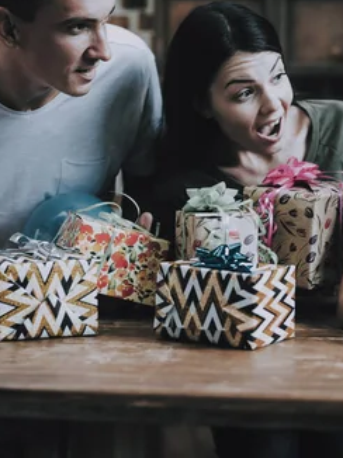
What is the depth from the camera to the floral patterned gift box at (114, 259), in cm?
145.8
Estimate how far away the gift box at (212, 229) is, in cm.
141.1
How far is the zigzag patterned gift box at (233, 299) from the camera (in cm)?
128.3
